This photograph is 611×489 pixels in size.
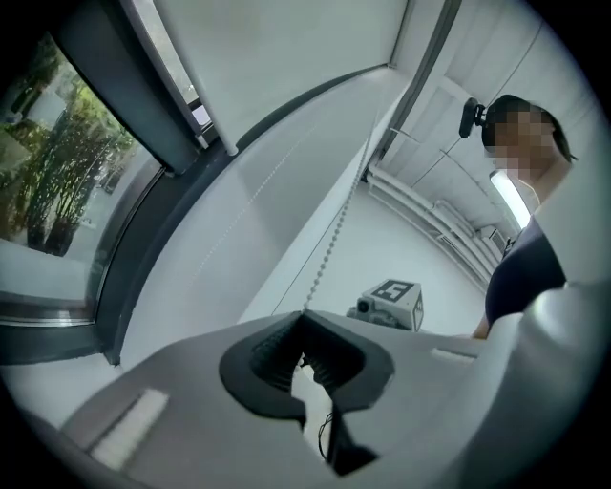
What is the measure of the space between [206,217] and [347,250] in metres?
1.757

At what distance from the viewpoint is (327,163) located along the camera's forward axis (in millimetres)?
279

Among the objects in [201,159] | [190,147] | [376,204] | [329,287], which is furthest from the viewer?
[376,204]

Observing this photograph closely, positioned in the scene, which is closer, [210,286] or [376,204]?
[210,286]

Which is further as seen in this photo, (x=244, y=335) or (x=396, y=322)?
(x=396, y=322)

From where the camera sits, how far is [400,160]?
1519 millimetres

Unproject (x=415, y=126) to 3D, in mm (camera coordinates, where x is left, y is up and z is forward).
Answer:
(-1177, 1194, 1011)

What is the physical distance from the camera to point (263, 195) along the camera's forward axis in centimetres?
26.4

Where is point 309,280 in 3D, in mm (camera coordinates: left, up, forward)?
(-92, -435, 1600)

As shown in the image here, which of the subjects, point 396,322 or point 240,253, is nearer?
point 396,322

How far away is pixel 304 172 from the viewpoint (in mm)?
274

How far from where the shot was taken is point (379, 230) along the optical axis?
188.5 centimetres

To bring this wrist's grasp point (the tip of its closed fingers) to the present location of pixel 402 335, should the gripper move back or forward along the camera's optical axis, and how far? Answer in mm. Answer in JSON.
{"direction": "back", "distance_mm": 53}

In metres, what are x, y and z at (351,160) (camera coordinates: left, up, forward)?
(-0.110, 0.178, 0.283)

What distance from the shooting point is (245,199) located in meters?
0.263

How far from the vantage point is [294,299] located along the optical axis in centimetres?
153.8

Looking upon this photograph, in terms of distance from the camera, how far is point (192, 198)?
0.829 ft

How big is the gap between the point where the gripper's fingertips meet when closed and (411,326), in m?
0.136

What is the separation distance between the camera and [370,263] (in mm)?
1797

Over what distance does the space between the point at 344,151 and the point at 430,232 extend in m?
2.470

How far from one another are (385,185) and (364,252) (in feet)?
3.081

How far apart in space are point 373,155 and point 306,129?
1.797 m

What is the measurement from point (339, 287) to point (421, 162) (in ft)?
6.223

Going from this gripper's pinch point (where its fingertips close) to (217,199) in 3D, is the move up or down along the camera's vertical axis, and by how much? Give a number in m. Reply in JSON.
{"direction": "up", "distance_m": 0.142}

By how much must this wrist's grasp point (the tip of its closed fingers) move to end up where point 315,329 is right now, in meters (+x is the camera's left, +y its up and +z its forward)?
(-0.001, -0.005, -0.023)

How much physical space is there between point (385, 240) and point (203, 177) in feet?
6.960

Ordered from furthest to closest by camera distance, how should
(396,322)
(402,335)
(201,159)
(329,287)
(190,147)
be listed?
(329,287), (201,159), (190,147), (396,322), (402,335)
